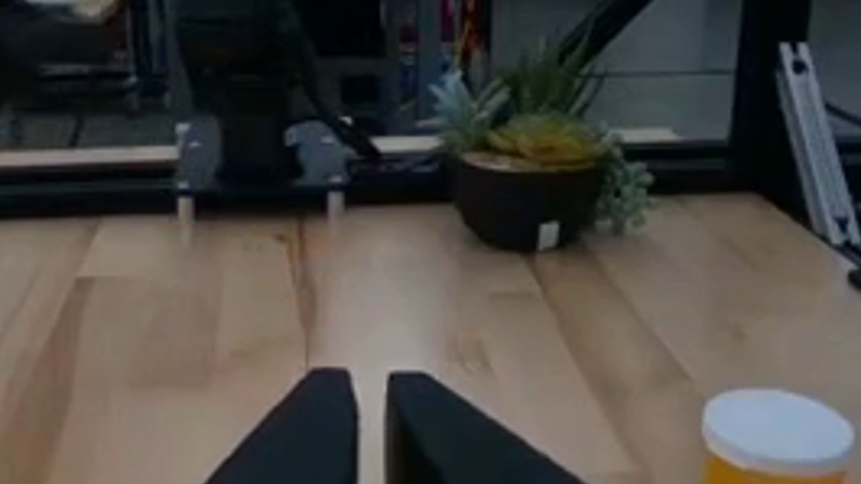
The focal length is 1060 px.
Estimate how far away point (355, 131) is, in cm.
79.7
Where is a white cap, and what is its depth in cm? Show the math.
Position in the image: (778, 433)
Endpoints: (706, 433), (852, 433)
Apparent size = 852 - 706 = 146 px
Real size: about 4.5 cm
Distance from the camera = focal length * real size / apparent size = 1060 * 4.5 / 146 = 32.7 cm
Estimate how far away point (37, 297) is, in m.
0.628
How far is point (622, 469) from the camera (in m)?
0.436
